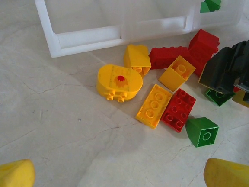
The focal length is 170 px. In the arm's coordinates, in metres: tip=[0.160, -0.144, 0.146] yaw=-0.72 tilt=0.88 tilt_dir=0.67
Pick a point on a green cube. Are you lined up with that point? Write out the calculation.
Green cube: at (202, 131)
Going straight down, the gripper lands at: (96, 174)
Gap right in the picture ≈ 0.145 m
Gap up in the picture ≈ 0.054 m
Picture right, in the arm's axes = (cos(yaw), sin(yaw)) = (cos(-0.72), sin(-0.72)) = (0.752, -0.659)
Picture up, in the arm's axes = (-sin(yaw), cos(yaw)) = (0.659, 0.752)
Move = gap right * picture right + gap up * picture up = 0.145 * (0.752, -0.659) + 0.054 * (0.659, 0.752) = (0.145, -0.055) m
Target = tip + move = (0.160, -0.144) + (0.145, -0.055) = (0.305, -0.199) m
Length of the move = sqrt(0.145^2 + (-0.055)^2) = 0.155 m
Lined up (within 0.02 m)? 0.155 >= 0.02, so no
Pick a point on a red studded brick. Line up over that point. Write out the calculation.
Red studded brick: at (178, 109)
Going straight down, the gripper lands at: (96, 174)
Gap right in the picture ≈ 0.114 m
Gap up in the picture ≈ 0.085 m
Picture right, in the arm's axes = (cos(yaw), sin(yaw)) = (cos(-0.72), sin(-0.72)) = (0.752, -0.659)
Picture up, in the arm's axes = (-sin(yaw), cos(yaw)) = (0.659, 0.752)
Move = gap right * picture right + gap up * picture up = 0.114 * (0.752, -0.659) + 0.085 * (0.659, 0.752) = (0.142, -0.011) m
Target = tip + move = (0.160, -0.144) + (0.142, -0.011) = (0.302, -0.155) m
Length of the move = sqrt(0.142^2 + (-0.011)^2) = 0.142 m
Lined up to begin with (within 0.02 m)? 0.142 >= 0.02, so no
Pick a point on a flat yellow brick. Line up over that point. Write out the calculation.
Flat yellow brick: at (154, 106)
Going straight down, the gripper lands at: (96, 174)
Gap right in the picture ≈ 0.081 m
Gap up in the picture ≈ 0.092 m
Picture right, in the arm's axes = (cos(yaw), sin(yaw)) = (cos(-0.72), sin(-0.72)) = (0.752, -0.659)
Picture up, in the arm's axes = (-sin(yaw), cos(yaw)) = (0.659, 0.752)
Move = gap right * picture right + gap up * picture up = 0.081 * (0.752, -0.659) + 0.092 * (0.659, 0.752) = (0.122, 0.016) m
Target = tip + move = (0.160, -0.144) + (0.122, 0.016) = (0.282, -0.128) m
Length of the move = sqrt(0.122^2 + 0.016^2) = 0.123 m
Lined up to begin with (within 0.02 m)? 0.123 >= 0.02, so no
